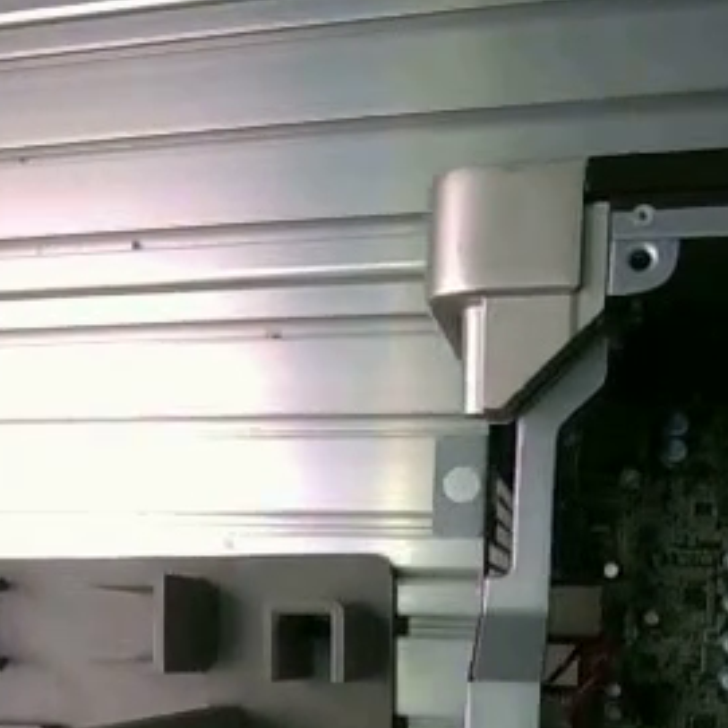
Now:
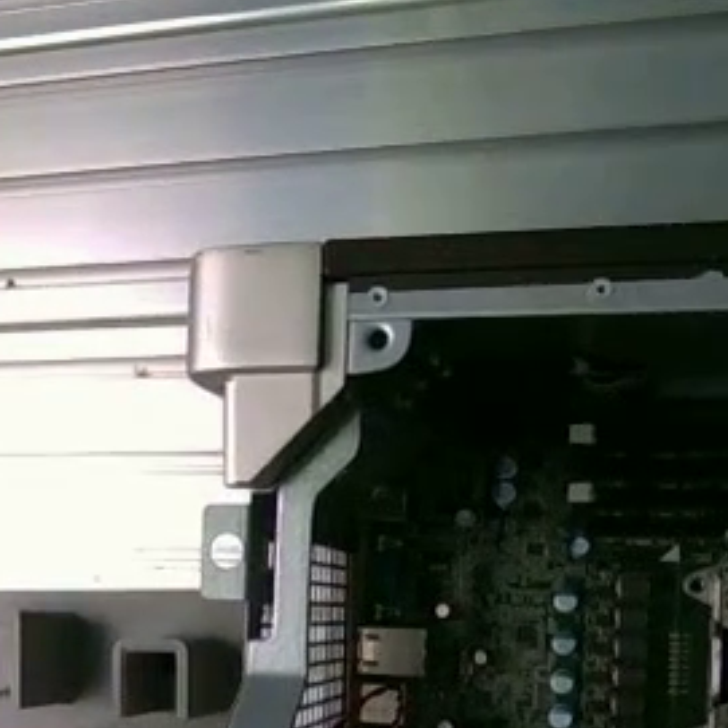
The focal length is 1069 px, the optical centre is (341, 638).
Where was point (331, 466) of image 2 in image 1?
[576, 396]
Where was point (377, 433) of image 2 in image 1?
[611, 367]
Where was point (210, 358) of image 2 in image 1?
[456, 281]
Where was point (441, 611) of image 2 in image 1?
[610, 571]
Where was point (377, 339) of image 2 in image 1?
[639, 260]
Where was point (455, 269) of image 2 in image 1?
out of view
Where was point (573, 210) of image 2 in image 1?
out of view
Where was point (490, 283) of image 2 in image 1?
out of view
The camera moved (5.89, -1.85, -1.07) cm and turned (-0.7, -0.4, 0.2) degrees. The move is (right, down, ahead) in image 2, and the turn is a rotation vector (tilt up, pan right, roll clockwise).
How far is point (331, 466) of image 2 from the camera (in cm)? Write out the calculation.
Match in image 1: (576, 396)
Lens distortion: small
With the camera's turn undone = (576, 396) rotated by (0.7, 0.4, -0.2) degrees = (584, 381)
Shift in x = 584 - 331 = 253 px
Pixels from centre = 584 - 341 = 243 px
Depth = (focal length × move right - pixels from centre × move ahead) / shift = (1069 × 5.89 - 243 × (-1.07)) / 253 = (6296.41 - (-260.01)) / 253 = 6556.42 / 253 = 25.9 cm
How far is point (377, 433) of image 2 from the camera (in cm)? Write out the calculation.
Match in image 1: (611, 367)
Lens distortion: small
With the camera's turn undone = (611, 367) rotated by (0.7, 0.4, -0.2) degrees = (619, 352)
Shift in x = 619 - 377 = 242 px
Pixels from centre = 619 - 341 = 278 px
Depth = (focal length × move right - pixels from centre × move ahead) / shift = (1069 × 5.89 - 278 × (-1.07)) / 242 = (6296.41 - (-297.46)) / 242 = 6593.87 / 242 = 27.2 cm
